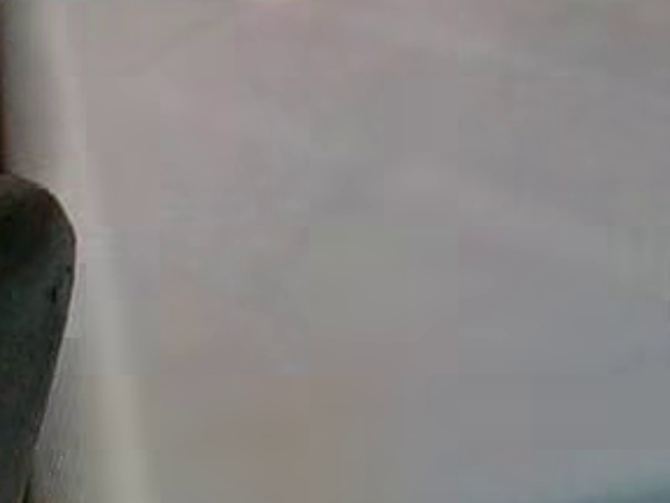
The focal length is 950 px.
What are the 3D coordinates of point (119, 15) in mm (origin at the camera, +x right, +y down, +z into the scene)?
(-93, -101, 396)

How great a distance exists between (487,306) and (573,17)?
0.226 meters

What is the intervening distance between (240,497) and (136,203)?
4.43 inches

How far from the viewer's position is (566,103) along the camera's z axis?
1.131ft

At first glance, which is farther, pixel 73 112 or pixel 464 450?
pixel 73 112

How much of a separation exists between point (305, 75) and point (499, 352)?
0.537ft

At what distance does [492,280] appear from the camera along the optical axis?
0.822 ft

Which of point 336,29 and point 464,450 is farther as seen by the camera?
point 336,29

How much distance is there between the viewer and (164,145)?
0.993ft

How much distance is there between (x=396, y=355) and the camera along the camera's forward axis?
223 millimetres

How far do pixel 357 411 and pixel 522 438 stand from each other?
0.116 feet

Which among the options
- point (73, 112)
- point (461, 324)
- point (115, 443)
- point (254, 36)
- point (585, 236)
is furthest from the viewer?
point (254, 36)

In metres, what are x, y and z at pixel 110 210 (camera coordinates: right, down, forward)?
(-0.065, -0.012, 0.269)

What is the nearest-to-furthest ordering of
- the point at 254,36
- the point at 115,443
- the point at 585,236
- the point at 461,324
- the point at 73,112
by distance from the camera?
the point at 115,443, the point at 461,324, the point at 585,236, the point at 73,112, the point at 254,36

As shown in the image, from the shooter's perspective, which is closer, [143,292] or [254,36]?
[143,292]

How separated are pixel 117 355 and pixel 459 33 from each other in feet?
0.779

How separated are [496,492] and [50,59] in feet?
0.817

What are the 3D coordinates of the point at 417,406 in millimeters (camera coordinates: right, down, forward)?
(18, 33, 209)

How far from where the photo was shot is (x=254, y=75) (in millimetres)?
351

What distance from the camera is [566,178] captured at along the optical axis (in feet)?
0.977

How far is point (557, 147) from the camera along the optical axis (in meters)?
0.314

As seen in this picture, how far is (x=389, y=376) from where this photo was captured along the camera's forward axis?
0.711 feet

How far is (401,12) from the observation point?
0.412 meters
